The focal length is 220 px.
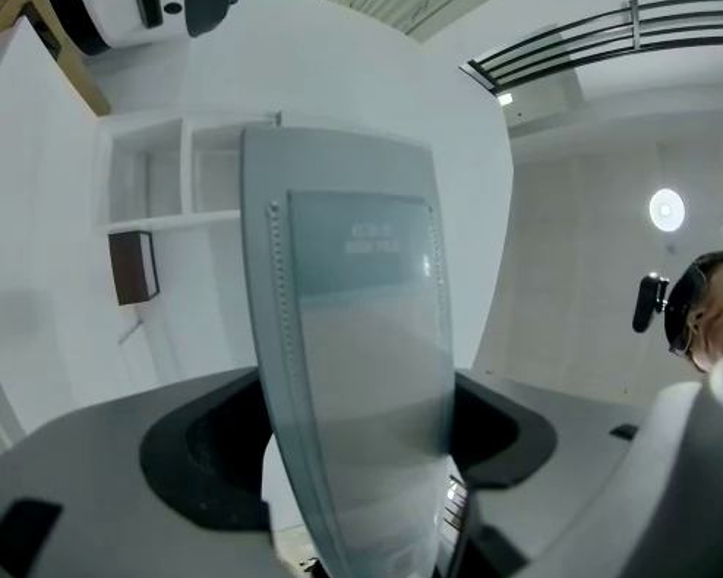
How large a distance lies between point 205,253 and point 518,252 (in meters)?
4.322

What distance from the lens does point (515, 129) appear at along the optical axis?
238.7 cm

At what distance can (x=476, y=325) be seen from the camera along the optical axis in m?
1.812

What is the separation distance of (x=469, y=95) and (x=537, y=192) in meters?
2.481

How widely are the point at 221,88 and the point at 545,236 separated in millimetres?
4295

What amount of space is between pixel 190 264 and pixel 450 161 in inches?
60.73

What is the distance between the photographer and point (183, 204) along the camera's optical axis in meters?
0.410

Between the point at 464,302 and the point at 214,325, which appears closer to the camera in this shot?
the point at 214,325

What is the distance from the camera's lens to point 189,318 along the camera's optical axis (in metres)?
0.643

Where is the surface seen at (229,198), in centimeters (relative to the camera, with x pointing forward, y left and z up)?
(63.7, 45.0, 30.0)

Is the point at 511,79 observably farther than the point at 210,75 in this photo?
Yes

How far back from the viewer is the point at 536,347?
11.249 ft

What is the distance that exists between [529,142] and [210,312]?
4197 mm

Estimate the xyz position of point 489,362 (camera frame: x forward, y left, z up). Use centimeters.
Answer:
(422.7, -265.2, -156.8)

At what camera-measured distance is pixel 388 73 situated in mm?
898

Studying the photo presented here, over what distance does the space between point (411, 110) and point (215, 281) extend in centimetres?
133.9

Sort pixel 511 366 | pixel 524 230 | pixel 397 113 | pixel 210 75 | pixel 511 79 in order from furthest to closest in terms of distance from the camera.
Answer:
1. pixel 511 366
2. pixel 524 230
3. pixel 511 79
4. pixel 397 113
5. pixel 210 75

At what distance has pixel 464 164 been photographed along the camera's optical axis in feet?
4.511

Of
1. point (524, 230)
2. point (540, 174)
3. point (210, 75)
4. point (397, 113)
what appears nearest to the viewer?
point (210, 75)

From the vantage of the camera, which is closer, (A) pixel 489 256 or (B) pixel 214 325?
(B) pixel 214 325

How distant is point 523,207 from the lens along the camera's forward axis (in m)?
3.118

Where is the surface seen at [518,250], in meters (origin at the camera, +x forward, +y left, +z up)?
(3.395, -2.765, 0.607)

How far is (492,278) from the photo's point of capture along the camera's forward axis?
1.860m
